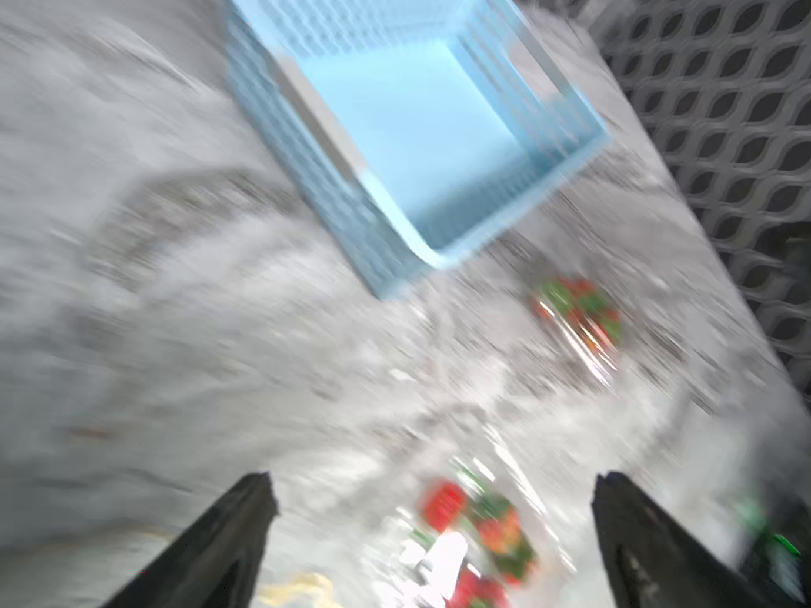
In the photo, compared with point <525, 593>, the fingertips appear higher.
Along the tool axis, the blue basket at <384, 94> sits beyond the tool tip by 13.8 inches.
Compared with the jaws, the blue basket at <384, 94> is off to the left.
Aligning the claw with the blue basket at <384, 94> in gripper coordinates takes 2.0 inches to the left and 2.5 inches up.
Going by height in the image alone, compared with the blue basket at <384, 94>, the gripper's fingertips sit lower.
